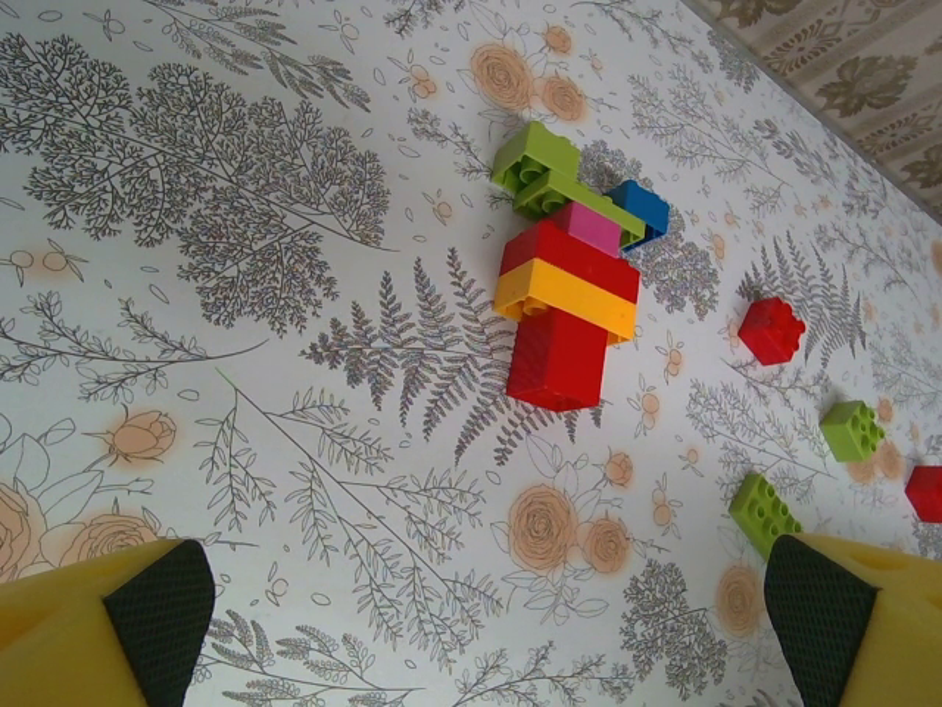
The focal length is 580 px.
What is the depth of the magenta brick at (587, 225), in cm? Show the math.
Real size ≈ 3.5 cm
Edge pixels: (560, 210), (619, 244)
Size in pixels = √((619 − 560)² + (244 − 210)²) = 68 px
Depth = focal length × real size ÷ size in pixels = 580 × 3.5 ÷ 68 = 29.9 cm
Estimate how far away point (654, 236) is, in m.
0.310
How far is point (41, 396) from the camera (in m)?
0.188
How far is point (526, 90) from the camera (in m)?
0.320
